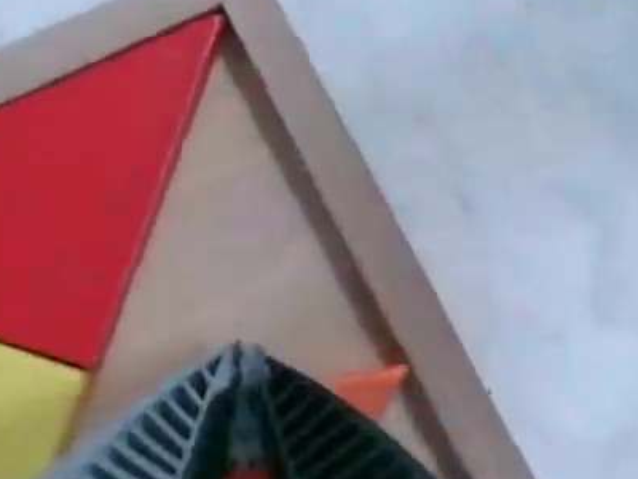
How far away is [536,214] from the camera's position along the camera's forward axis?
0.142 metres

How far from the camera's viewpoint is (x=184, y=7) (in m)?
0.133

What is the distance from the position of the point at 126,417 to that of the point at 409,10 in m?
0.094

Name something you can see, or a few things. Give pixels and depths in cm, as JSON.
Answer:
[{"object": "red triangle", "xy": [13, 217], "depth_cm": 12.1}, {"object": "square wooden tray", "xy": [388, 267], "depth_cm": 13.4}]

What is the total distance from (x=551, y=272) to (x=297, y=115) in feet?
0.188

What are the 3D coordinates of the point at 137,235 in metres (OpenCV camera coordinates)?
(-0.031, -0.001, 0.124)

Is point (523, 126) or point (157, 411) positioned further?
point (523, 126)

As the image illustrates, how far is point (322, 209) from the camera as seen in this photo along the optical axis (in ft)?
0.434

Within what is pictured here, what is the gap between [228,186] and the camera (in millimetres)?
133

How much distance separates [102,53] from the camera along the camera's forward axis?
0.128m

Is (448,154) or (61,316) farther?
(448,154)

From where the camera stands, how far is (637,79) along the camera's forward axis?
148 mm

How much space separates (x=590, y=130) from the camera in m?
0.146

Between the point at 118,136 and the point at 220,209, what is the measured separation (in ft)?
0.074

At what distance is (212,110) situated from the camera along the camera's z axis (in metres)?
0.134

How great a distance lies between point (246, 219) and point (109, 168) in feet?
0.086

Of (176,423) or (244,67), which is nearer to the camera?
(176,423)

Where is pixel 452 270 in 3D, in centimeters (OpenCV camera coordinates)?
(2.5, 0.6, 13.9)
